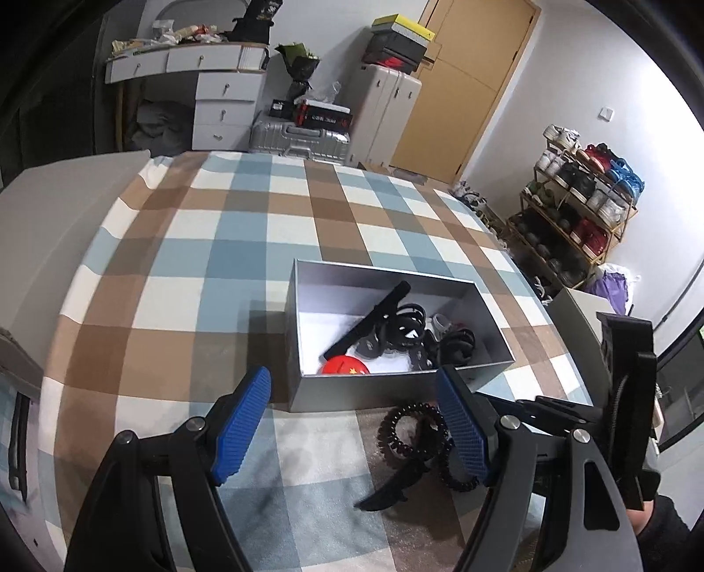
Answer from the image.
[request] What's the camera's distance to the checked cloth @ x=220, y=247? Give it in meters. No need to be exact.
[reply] 0.27 meters
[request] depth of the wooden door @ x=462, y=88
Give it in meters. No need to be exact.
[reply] 1.47 meters
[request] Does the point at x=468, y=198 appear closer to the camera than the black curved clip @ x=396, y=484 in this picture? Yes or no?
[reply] no
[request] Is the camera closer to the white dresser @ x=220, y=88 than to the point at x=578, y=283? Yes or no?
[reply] yes
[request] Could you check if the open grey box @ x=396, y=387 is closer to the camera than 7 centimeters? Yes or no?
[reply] no
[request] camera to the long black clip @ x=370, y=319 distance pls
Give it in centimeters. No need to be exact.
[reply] 23 centimeters
